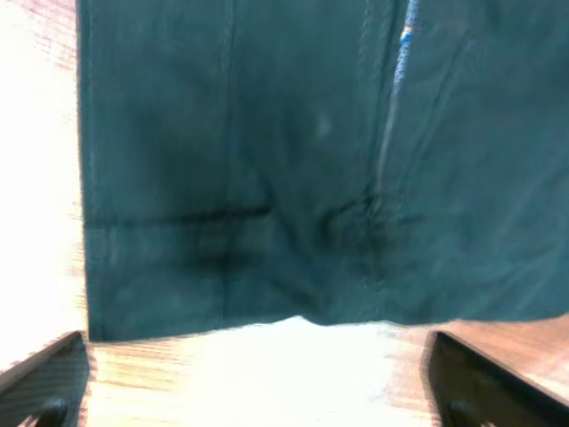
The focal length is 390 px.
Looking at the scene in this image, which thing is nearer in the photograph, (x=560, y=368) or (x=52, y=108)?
(x=52, y=108)

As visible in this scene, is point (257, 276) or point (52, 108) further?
point (257, 276)

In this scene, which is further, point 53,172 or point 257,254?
point 257,254

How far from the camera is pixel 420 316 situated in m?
0.208

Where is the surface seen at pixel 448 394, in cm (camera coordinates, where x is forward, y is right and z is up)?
(8.6, 3.6, -4.0)

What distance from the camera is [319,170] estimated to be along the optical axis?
0.493ft

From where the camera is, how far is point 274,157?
0.141 metres

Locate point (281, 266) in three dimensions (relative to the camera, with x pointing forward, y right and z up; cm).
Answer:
(16.0, -0.1, -2.2)

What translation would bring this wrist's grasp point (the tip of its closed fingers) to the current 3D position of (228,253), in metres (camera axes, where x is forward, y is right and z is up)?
(0.054, -0.015, 0.019)

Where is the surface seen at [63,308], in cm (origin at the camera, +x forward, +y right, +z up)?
(13.5, -8.1, -3.5)

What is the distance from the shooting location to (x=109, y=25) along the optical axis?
0.108m

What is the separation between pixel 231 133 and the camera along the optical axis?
0.431 feet

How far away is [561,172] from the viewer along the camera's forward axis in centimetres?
20.9

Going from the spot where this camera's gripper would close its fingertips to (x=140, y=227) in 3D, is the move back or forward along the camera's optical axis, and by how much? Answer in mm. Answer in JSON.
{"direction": "forward", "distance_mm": 36}

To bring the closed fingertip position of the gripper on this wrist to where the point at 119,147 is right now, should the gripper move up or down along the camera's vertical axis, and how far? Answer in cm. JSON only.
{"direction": "up", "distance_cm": 5.5}

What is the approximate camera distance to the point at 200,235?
0.464ft

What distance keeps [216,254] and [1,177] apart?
0.075m

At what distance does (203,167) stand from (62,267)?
60mm

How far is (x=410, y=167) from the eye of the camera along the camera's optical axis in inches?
6.57

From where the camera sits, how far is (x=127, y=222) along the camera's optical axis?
0.129 m

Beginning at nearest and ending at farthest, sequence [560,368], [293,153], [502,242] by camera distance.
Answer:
1. [293,153]
2. [502,242]
3. [560,368]

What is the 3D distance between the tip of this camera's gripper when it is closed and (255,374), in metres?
0.099

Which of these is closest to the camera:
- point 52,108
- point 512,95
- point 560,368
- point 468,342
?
point 52,108

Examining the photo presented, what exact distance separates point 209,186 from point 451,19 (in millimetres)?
111

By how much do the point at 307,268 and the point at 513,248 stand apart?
4.91 inches

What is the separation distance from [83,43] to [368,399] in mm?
224
